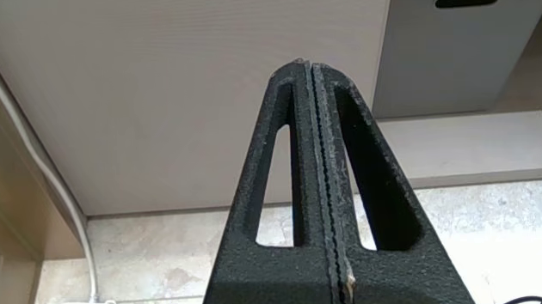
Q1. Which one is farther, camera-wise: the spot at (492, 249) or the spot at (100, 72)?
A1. the spot at (492, 249)

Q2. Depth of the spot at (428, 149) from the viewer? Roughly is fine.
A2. about 87 cm

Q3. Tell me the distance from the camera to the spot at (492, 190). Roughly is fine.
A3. about 87 cm

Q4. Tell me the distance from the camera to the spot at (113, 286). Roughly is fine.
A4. about 82 cm

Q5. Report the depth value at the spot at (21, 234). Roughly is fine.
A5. about 77 cm

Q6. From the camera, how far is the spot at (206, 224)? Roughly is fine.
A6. about 85 cm

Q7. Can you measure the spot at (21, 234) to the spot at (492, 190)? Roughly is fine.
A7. about 69 cm

